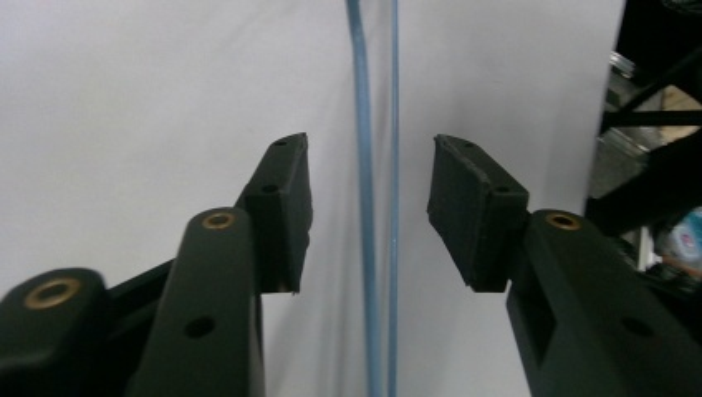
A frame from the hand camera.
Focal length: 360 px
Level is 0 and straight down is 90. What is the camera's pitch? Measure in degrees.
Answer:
64 deg
